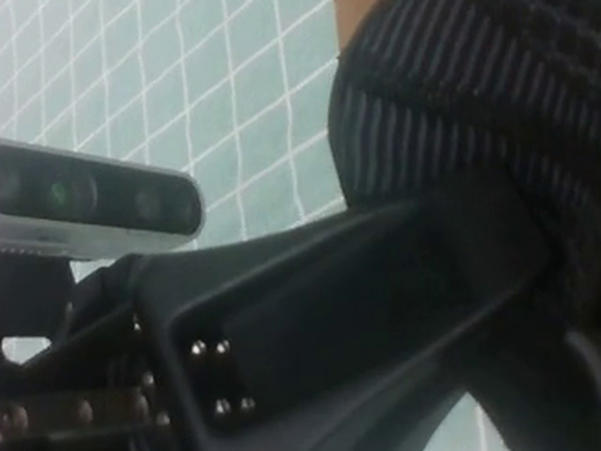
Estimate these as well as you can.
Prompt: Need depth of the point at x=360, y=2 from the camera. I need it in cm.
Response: roughly 41.3 cm

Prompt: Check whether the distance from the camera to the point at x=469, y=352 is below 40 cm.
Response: yep

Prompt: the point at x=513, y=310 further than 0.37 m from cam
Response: nope

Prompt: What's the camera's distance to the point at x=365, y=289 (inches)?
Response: roughly 8.4 in

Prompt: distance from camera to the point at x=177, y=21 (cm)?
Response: roughly 72.4 cm

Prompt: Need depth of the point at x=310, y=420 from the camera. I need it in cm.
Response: roughly 21.0 cm

